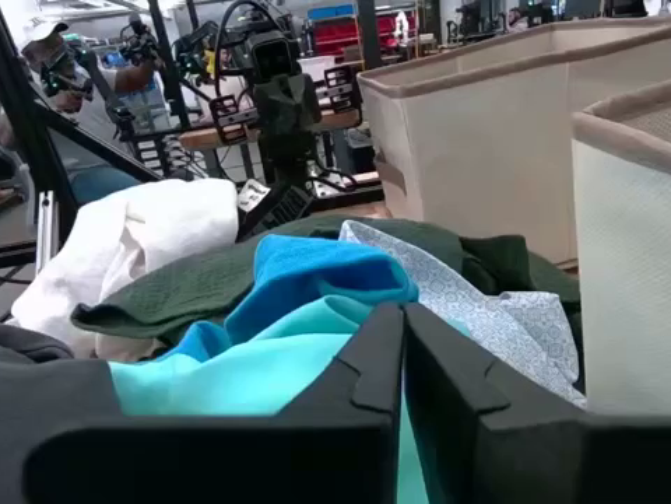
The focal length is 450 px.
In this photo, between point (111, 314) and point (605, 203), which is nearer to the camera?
point (605, 203)

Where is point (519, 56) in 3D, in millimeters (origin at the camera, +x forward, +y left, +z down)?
(625, -260, -276)

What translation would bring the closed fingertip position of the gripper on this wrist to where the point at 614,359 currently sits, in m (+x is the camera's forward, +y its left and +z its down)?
(0.087, -0.109, 0.030)

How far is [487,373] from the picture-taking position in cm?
6.8

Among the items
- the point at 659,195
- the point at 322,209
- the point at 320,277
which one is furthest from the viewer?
the point at 322,209

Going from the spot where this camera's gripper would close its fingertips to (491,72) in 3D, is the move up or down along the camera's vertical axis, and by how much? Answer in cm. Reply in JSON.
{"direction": "up", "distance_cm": 16.7}

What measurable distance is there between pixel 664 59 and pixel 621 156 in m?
0.308

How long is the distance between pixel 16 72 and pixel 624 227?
788 millimetres

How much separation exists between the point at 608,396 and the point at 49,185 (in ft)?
2.604

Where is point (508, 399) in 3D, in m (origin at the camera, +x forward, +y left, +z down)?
(0.061, -0.024, 0.020)

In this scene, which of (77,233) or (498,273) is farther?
(77,233)

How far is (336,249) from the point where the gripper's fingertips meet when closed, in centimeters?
8.9

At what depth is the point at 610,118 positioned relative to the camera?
0.576ft

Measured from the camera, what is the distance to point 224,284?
1.110 feet

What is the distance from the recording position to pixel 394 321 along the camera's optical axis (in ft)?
0.301

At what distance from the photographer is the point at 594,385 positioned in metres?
0.224

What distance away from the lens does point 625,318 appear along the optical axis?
17.8cm

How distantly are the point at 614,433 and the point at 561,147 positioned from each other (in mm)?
420

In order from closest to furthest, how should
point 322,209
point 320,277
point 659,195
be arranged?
1. point 659,195
2. point 320,277
3. point 322,209

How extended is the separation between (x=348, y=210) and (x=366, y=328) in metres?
0.676

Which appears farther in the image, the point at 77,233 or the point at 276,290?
the point at 77,233

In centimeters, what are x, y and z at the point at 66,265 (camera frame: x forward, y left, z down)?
(42.5, 24.6, 1.2)

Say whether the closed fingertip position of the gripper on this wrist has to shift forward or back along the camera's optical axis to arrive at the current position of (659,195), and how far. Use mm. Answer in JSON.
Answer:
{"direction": "forward", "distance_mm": 27}

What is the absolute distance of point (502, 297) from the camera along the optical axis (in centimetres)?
29.2

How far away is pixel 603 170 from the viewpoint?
0.537 feet

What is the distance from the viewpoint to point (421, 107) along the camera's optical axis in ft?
1.262

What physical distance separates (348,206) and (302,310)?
62.1cm
